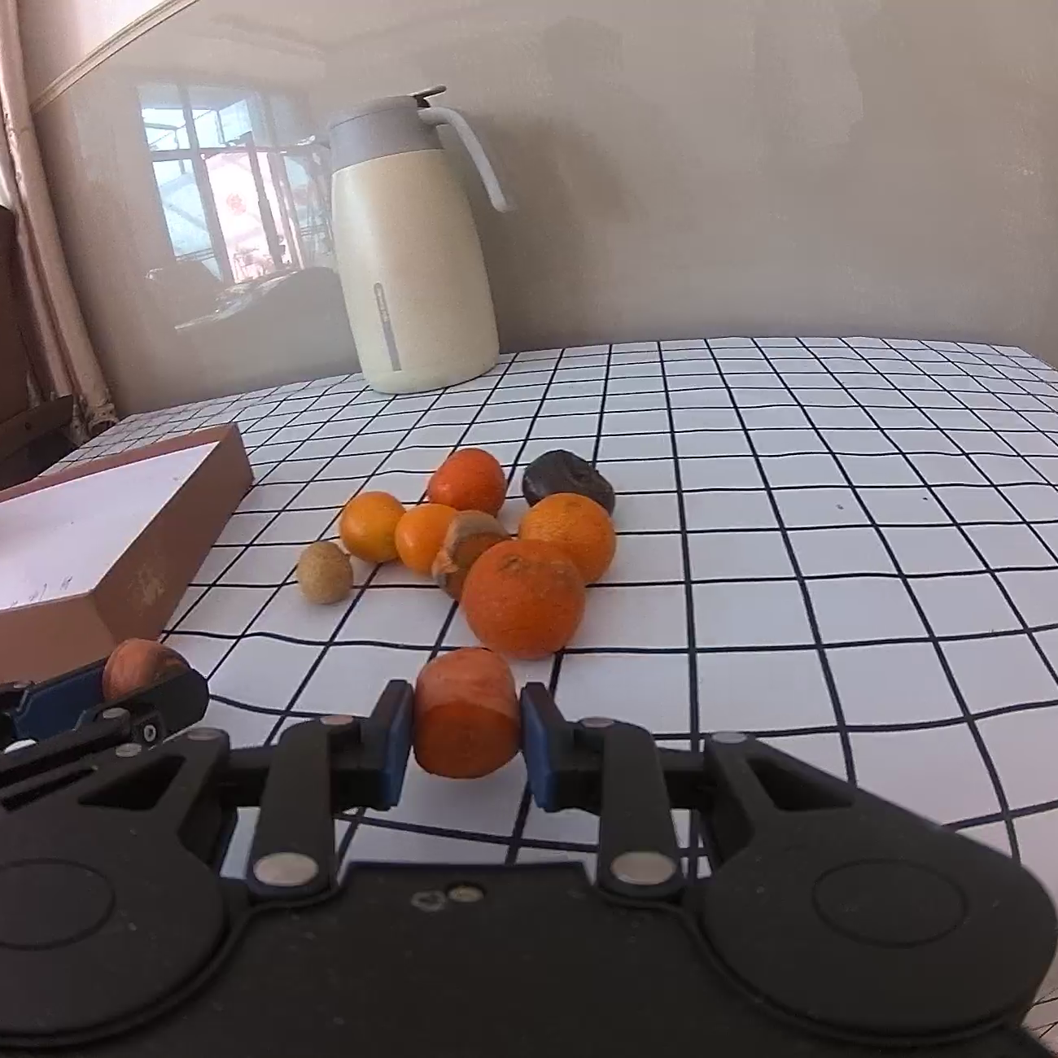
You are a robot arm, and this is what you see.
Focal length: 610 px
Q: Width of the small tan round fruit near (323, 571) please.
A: Roughly 2.6 cm.
